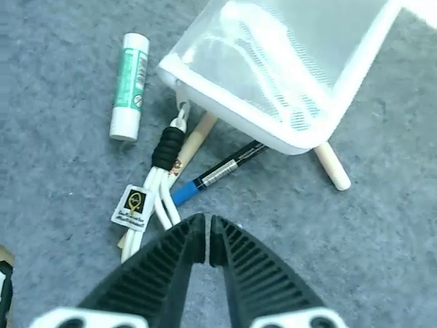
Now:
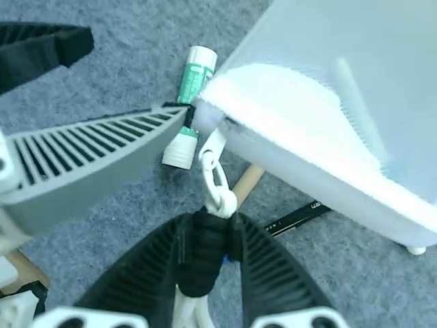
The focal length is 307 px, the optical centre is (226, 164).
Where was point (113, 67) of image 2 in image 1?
[59, 62]
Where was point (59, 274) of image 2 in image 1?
[23, 249]
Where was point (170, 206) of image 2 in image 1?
[123, 176]
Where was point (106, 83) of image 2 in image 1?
[54, 76]
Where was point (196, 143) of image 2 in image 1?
[140, 117]
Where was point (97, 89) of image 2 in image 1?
[46, 81]
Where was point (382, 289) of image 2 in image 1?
[321, 224]
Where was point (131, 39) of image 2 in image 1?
[72, 38]
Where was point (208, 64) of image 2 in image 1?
[141, 48]
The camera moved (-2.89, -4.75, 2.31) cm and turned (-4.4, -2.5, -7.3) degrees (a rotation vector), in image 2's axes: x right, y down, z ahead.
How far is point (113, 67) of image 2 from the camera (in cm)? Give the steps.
In image 1: (59, 62)
Lens distortion: small
With the camera's turn undone = (59, 62) rotated by (4.4, 2.5, 7.3) degrees = (87, 18)
Disparity in y = 18 - 67 = -49 px
Pixels from centre = 18 - 164 = -146 px
Depth = (focal length × move down - pixels from centre × move ahead) / disparity = (307 × (-4.75) - (-146) × 2.31) / (-49) = (-1458.25 - (-337.26)) / (-49) = -1120.99 / (-49) = 22.9 cm
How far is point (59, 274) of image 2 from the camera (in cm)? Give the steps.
In image 1: (23, 249)
Lens distortion: small
With the camera's turn undone = (23, 249) rotated by (4.4, 2.5, 7.3) degrees = (37, 198)
Disparity in y = 198 - 274 = -76 px
Pixels from centre = 198 - 164 = 34 px
Depth = (focal length × move down - pixels from centre × move ahead) / disparity = (307 × (-4.75) - 34 × 2.31) / (-76) = (-1458.25 - 78.54) / (-76) = -1536.79 / (-76) = 20.2 cm
